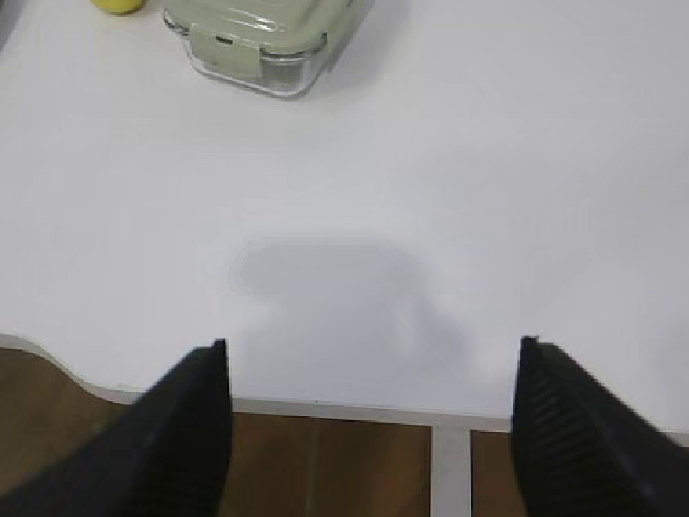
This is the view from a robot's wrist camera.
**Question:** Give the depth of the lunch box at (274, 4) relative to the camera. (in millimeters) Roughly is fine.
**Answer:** About 408 millimeters

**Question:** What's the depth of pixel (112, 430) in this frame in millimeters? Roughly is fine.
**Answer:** About 90 millimeters

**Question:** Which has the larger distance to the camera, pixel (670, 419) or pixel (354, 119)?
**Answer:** Pixel (354, 119)

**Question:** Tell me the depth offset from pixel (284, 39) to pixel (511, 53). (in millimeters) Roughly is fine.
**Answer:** About 86 millimeters

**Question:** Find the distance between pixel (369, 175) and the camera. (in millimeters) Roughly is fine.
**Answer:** About 410 millimeters

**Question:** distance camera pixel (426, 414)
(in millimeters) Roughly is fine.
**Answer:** About 327 millimeters

